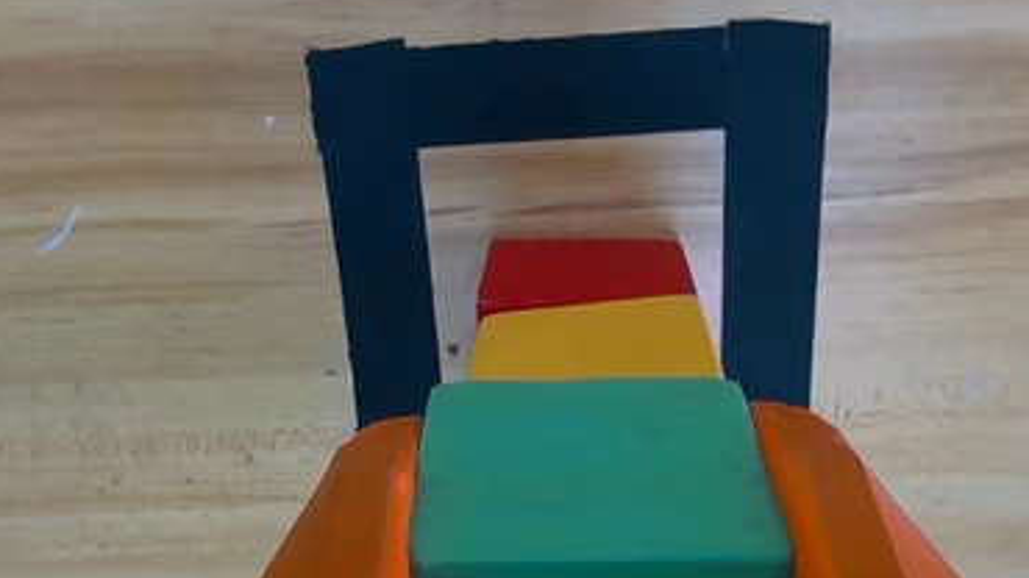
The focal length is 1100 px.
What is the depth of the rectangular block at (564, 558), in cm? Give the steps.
Physical size ≈ 3.9 cm
Endpoints: (412, 561), (791, 555)
Size in the image = sqrt((791 - 412)^2 + (561 - 555)^2) = 379 px
Depth = focal length * physical size / size in the image = 1100 * 3.9 / 379 = 11.3 cm
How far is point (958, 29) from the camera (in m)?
0.209
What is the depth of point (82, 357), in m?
0.247
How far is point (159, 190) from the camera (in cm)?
23.0
